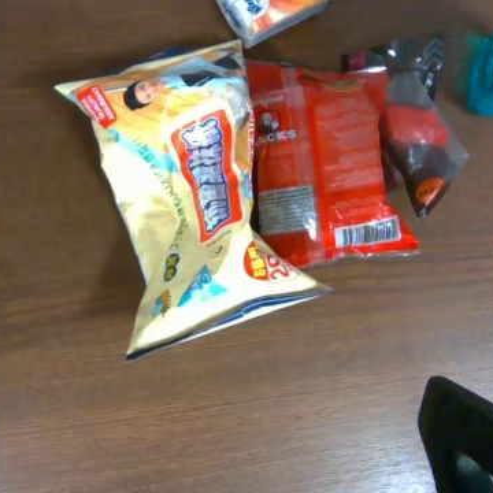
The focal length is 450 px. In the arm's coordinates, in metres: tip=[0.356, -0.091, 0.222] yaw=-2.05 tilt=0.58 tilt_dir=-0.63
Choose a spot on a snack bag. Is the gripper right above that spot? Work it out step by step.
Snack bag: at (169, 108)
Spot straight below the gripper: (174, 334)
Gap right in the image ≈ -0.005 m
Gap up in the image ≈ 0.143 m
Image right, in the arm's axes = (cos(yaw), sin(yaw)) = (cos(-2.05), sin(-2.05)) = (-0.461, -0.887)
Image up, in the arm's axes = (-sin(yaw), cos(yaw)) = (0.887, -0.461)
Move = gap right × image right + gap up × image up = -0.005 × (-0.461, -0.887) + 0.143 × (0.887, -0.461) = (0.129, -0.061) m
Target = tip + move = (0.356, -0.091) + (0.129, -0.061) = (0.485, -0.152) m
Distance to move = √(0.129² + (-0.061)²) = 0.143 m
Lined up (within 0.02 m)? 0.143 ≥ 0.02, so no
